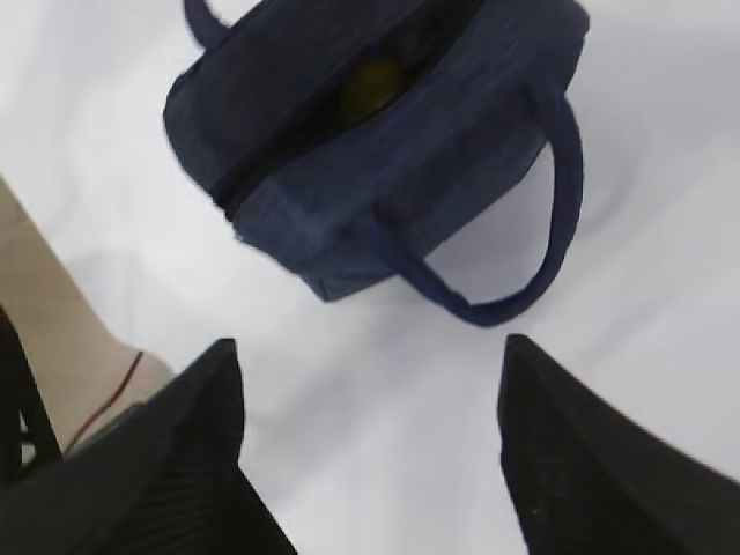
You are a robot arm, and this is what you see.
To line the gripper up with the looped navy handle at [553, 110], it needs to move 95 mm to the right.
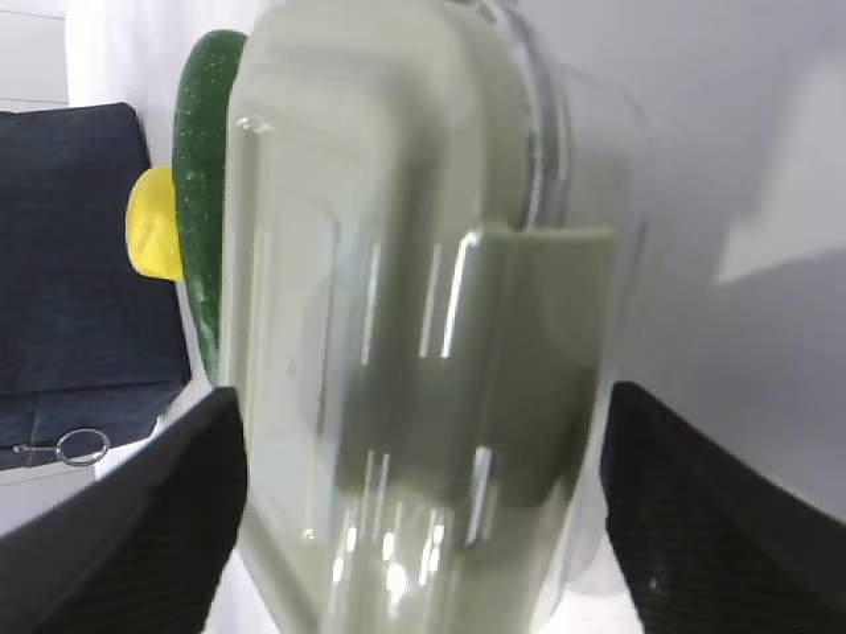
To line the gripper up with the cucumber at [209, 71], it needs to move 78 mm to the left.
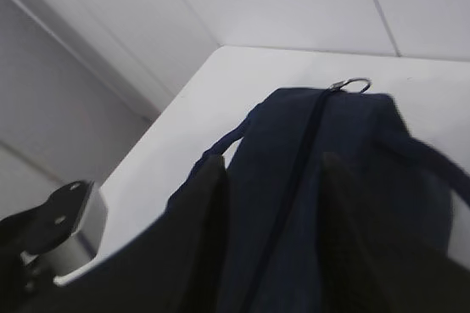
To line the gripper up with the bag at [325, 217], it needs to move 13 mm to the right.
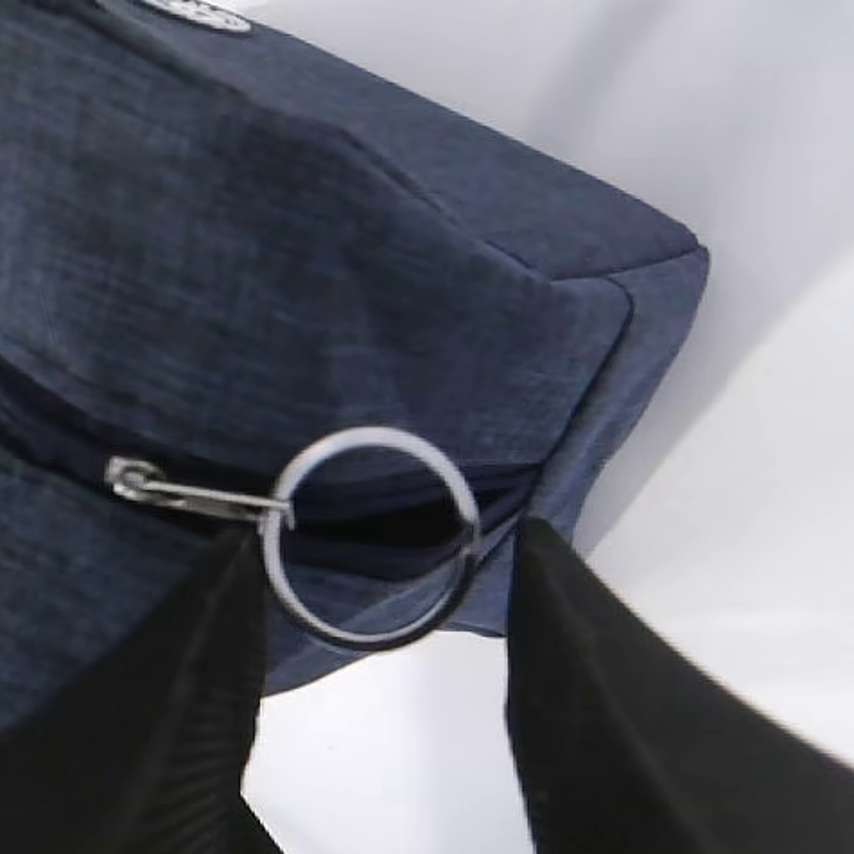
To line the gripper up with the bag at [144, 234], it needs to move 29 mm to the left.
